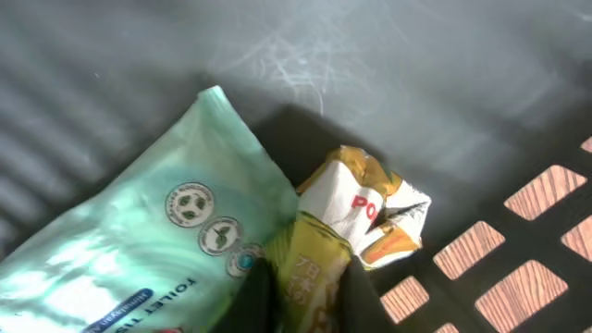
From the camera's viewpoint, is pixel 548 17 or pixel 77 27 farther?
pixel 548 17

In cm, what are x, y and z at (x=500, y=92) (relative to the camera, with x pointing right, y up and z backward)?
(8.2, 3.0, -12.1)

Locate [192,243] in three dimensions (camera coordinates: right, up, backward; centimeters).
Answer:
(-3.6, -2.6, -10.3)

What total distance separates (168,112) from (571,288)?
0.446ft

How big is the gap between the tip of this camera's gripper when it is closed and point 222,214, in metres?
0.032

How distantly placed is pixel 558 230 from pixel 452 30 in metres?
0.078

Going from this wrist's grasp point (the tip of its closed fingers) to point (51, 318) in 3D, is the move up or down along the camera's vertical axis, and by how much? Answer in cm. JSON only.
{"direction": "down", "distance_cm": 1.7}

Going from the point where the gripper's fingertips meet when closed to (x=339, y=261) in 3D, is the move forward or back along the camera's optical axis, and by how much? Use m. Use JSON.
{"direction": "back", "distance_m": 0.020}

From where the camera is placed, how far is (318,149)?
11.5cm

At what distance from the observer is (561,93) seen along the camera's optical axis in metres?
0.123

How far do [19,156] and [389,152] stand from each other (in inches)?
5.18

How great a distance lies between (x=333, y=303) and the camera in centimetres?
6.7

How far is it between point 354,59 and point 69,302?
12.9 cm

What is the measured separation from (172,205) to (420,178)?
9.9cm

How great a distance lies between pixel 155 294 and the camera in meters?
0.105

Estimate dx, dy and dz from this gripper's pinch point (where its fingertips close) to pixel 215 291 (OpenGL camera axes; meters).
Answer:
(-0.028, -0.010, -0.011)

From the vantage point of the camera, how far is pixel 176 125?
0.333 feet

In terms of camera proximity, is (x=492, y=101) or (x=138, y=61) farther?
(x=492, y=101)

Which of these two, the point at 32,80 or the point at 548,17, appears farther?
the point at 548,17

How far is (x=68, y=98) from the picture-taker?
3.75 inches

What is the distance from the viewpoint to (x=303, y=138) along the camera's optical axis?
0.113m

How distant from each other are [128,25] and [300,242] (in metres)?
0.083

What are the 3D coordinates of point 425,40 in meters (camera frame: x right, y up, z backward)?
(0.047, 0.047, -0.109)

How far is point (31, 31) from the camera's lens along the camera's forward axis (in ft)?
0.287

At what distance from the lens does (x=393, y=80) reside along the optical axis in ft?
0.366
